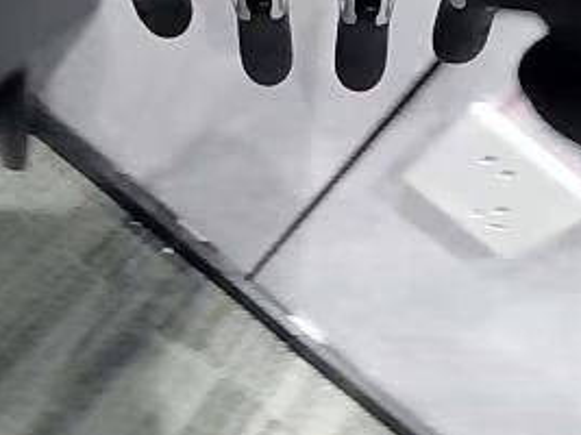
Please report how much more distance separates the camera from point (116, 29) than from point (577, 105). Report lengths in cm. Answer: About 52.2cm
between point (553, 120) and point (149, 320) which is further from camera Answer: Point (149, 320)
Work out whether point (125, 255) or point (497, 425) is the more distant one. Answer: Point (125, 255)
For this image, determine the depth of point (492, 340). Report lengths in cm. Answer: About 55.3cm
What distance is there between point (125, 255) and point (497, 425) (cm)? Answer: About 41.8cm
